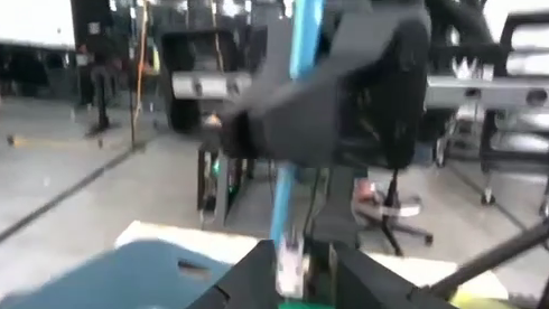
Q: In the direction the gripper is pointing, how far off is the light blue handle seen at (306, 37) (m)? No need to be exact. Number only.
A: 0.04
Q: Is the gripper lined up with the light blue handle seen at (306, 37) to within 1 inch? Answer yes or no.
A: No
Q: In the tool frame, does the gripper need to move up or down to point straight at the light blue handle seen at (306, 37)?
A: up
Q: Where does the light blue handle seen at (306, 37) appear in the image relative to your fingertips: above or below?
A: Above
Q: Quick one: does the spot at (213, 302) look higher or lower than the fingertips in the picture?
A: Lower
